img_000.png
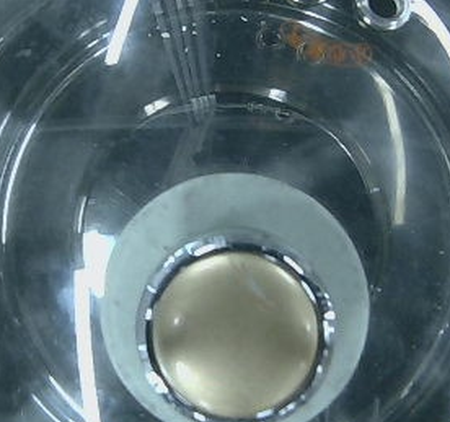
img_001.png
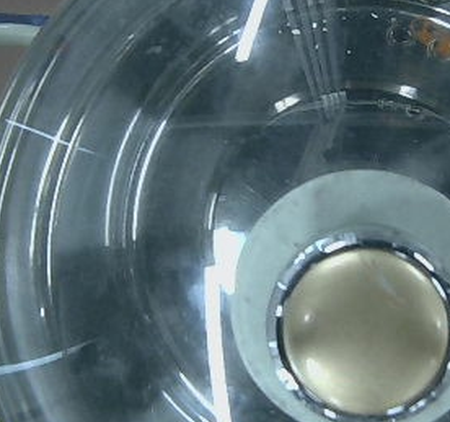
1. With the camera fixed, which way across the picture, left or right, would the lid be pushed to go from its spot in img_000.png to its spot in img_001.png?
Right.
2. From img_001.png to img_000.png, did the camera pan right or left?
Right.
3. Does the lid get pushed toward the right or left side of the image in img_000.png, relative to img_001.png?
Left.
